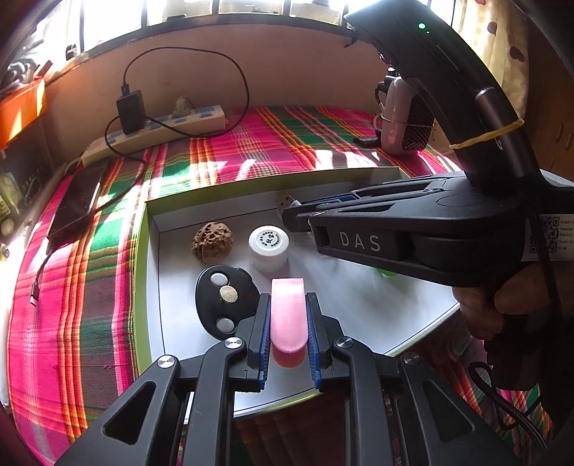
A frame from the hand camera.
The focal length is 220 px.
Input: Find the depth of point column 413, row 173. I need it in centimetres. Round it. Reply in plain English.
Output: Looks like 28 centimetres.
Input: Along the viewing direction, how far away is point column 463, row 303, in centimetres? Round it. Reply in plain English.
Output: 8 centimetres from the camera.
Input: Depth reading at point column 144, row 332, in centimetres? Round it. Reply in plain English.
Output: About 9 centimetres from the camera.
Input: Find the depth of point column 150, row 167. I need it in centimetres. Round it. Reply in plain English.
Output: 23 centimetres from the camera.
